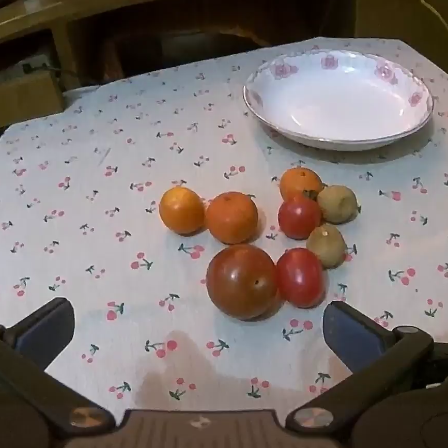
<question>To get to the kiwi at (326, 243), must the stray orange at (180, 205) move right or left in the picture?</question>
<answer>right</answer>
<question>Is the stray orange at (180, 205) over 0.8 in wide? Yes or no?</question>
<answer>yes</answer>
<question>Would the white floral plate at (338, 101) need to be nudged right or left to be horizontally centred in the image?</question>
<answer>left</answer>
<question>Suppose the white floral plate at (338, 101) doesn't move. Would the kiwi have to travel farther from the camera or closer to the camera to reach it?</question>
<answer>farther</answer>
